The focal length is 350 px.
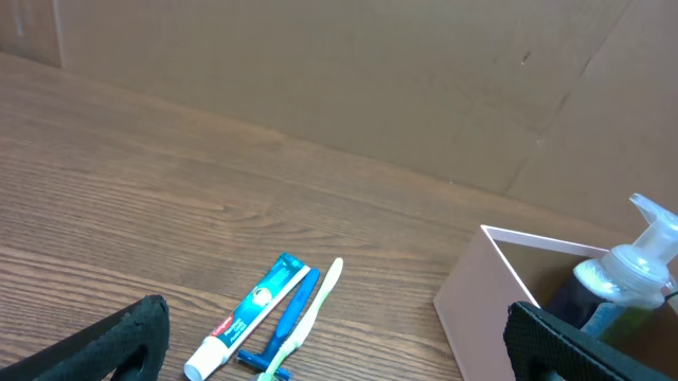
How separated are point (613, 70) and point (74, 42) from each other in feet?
2.783

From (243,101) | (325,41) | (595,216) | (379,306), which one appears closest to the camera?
(379,306)

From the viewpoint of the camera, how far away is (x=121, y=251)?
29.3cm

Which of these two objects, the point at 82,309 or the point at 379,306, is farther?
the point at 379,306

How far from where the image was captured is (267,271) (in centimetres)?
32.5

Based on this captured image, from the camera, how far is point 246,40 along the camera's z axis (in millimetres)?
524

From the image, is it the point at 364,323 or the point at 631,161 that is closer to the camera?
the point at 364,323

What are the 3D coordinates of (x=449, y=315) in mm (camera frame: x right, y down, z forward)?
(103, 116, 321)

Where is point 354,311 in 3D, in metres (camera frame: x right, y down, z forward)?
(0.013, 0.110, 0.315)

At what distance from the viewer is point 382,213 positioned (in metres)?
0.475

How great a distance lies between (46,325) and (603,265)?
43.0cm

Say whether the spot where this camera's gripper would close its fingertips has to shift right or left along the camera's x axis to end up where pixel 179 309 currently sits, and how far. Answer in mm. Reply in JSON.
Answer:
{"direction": "left", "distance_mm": 123}

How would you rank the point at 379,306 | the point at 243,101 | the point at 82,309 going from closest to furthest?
the point at 82,309 < the point at 379,306 < the point at 243,101

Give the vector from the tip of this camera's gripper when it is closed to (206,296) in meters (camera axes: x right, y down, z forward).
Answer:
(-0.109, 0.052, 0.185)

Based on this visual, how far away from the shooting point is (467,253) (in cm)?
31.9

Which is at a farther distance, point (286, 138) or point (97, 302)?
point (286, 138)

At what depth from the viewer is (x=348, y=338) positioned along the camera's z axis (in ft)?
0.946

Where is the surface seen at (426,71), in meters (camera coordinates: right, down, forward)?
(0.137, -0.191, 0.543)

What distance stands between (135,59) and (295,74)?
0.255 m

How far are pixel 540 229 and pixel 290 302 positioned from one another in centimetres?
48.6

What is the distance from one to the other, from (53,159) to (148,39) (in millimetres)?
256

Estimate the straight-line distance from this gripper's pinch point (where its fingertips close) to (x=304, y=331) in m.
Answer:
0.194

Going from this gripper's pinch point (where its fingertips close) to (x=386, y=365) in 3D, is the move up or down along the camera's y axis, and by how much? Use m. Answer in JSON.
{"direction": "down", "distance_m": 0.107}

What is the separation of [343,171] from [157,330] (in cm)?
46.5

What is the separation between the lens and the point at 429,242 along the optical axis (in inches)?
17.62

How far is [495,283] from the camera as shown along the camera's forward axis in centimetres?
26.9

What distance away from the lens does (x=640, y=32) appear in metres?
0.510
